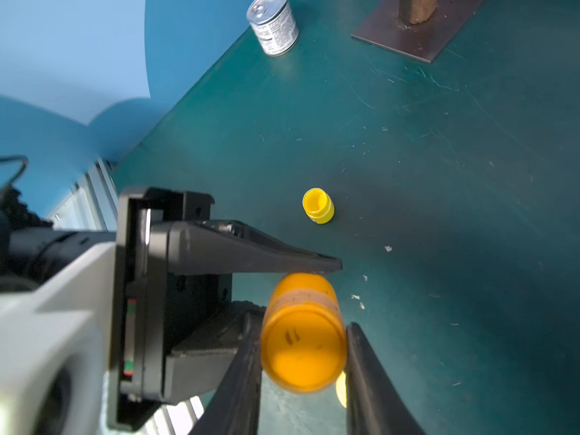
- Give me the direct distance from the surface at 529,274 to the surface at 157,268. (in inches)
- 12 in
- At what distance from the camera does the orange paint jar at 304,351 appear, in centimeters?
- 9 cm
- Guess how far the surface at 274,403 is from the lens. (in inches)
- 10 in
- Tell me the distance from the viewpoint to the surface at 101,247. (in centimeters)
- 10 cm
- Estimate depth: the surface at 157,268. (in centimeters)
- 11 cm
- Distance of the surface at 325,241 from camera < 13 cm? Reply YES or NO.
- NO
